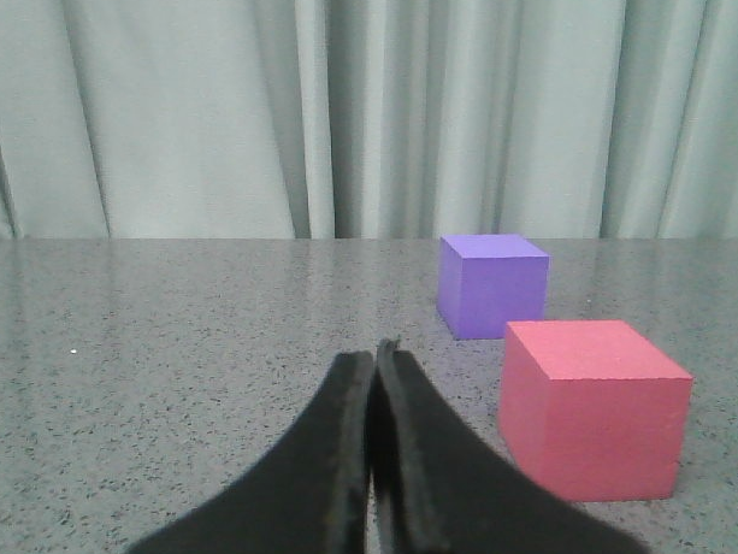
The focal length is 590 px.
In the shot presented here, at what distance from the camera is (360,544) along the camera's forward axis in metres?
0.073

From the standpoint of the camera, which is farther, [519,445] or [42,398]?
[42,398]

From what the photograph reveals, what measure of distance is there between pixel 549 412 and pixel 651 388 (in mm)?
42

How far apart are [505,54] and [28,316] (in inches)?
20.14

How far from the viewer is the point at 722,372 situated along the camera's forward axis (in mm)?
367

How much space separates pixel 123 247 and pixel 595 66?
0.523 m

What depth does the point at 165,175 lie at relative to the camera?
2.068 feet

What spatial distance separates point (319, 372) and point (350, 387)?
0.843 ft

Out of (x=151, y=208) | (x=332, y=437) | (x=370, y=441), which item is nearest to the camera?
(x=332, y=437)

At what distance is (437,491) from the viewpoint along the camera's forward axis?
6.9cm

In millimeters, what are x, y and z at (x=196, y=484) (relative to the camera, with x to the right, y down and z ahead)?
(-74, 89, 259)

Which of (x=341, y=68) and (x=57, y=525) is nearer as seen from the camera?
(x=57, y=525)

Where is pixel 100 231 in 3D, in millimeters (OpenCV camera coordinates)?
(-290, -49, 642)

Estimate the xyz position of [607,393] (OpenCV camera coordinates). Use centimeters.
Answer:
(9.5, 4.6, 23.8)

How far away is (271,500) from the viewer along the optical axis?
6.8 cm

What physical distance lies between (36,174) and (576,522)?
67.1cm

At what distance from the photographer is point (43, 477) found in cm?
26.2

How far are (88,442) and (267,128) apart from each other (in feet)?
1.341

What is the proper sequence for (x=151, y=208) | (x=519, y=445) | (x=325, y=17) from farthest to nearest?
(x=151, y=208), (x=325, y=17), (x=519, y=445)

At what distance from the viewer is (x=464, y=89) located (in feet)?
2.012

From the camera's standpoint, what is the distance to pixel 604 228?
69.6 centimetres

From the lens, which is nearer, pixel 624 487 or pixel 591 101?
pixel 624 487

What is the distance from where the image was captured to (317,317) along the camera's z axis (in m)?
0.439
